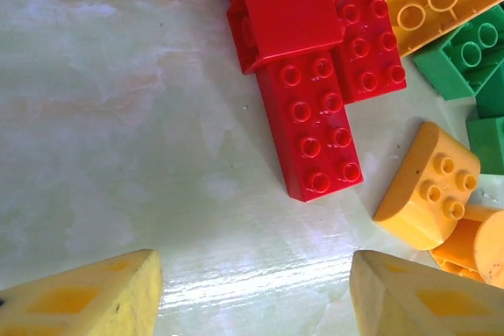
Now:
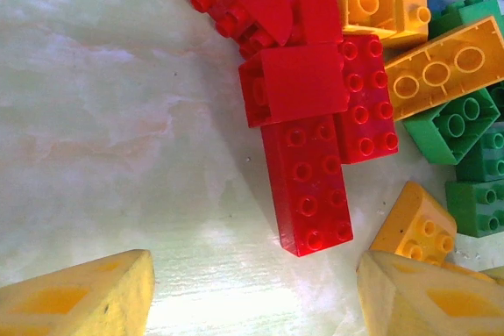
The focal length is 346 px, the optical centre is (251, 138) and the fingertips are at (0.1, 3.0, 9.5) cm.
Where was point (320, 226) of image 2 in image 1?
[325, 168]
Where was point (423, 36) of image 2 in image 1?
out of view
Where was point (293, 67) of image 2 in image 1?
out of view
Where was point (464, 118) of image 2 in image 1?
[481, 46]
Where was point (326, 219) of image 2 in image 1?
[331, 160]
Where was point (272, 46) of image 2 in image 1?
out of view
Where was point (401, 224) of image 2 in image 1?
[416, 164]
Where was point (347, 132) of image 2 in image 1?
[347, 67]
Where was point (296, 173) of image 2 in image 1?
[294, 113]
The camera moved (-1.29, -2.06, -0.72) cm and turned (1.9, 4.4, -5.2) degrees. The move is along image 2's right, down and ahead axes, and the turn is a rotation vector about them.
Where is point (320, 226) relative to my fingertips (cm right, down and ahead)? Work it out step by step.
Match in image 1: (325, 168)
Lens distortion: small
Without the rotation = (325, 168) rotated by (-1.9, -4.4, 5.2) degrees = (294, 184)
Shift in y = 184 - 226 = -42 px
Pixels from centre = 184 - 138 = 46 px
Depth = (focal length · move down - pixels from centre · move ahead) / shift = (346 · (-2.06) - 46 · (-0.72)) / (-42) = (-712.76 - (-33.12)) / (-42) = -679.64 / (-42) = 16.2 cm
Right of the camera = (x - centre x) · depth / focal length = (320 - 251) · 16.2 / 346 = 3.2 cm
Down from the camera = (y - centre y) · depth / focal length = (226 - 138) · 16.2 / 346 = 4.1 cm
From the fingertips = (right, down, depth) - fingertips = (3.2, 4.1, 16.2) - (0.1, 3.0, 9.5) = (3.1, 1.1, 6.7) cm
Would closing now pinch that exact spot? no
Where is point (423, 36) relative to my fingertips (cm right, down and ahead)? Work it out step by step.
Match in image 1: out of view, so can't triangulate
Depth ≈ 18.3 cm
Right of the camera = (x - centre x) · depth / focal length = (423 - 251) · 18.3 / 346 = 9.1 cm
Down from the camera = (y - centre y) · depth / focal length = (36 - 138) · 18.3 / 346 = -5.4 cm
From the fingertips = (right, down, depth) - fingertips = (9.1, -5.4, 18.3) - (0.1, 3.0, 9.5) = (9.0, -8.4, 8.8) cm
Would closing now pinch that exact spot? no
